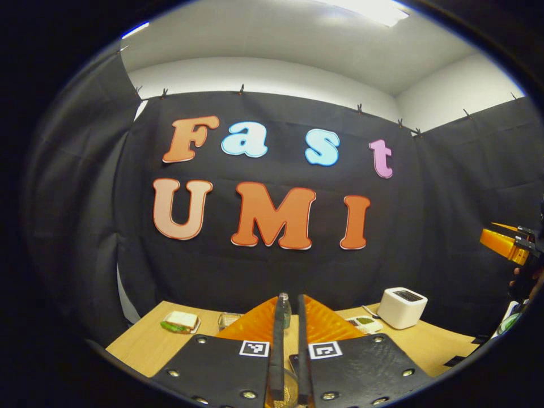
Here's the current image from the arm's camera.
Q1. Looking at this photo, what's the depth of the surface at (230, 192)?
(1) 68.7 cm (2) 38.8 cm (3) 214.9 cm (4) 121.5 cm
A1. 1

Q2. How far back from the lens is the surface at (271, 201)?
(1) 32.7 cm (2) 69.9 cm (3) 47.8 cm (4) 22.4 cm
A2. 2

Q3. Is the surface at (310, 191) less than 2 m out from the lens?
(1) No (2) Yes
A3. 2

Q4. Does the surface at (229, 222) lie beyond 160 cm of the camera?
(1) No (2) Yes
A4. 1

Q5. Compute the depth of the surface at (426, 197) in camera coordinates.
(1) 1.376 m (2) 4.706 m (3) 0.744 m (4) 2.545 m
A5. 3

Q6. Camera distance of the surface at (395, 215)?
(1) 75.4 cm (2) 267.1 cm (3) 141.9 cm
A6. 1

